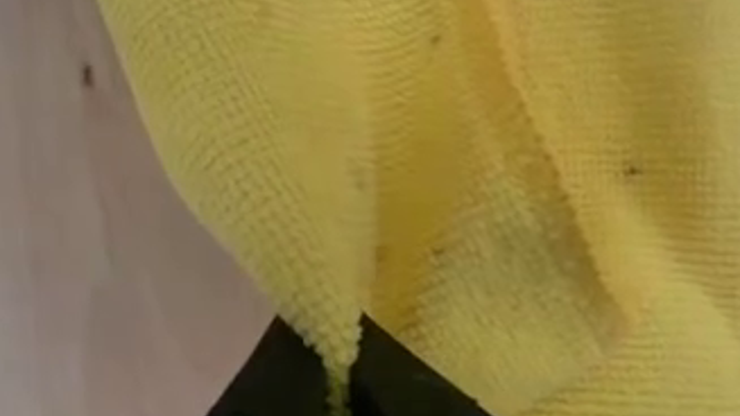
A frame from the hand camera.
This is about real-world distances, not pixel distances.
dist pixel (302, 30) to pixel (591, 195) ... 5.8 centimetres
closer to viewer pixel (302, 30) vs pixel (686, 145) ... pixel (302, 30)
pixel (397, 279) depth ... 12.4 centimetres
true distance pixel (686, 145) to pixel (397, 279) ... 5.4 centimetres
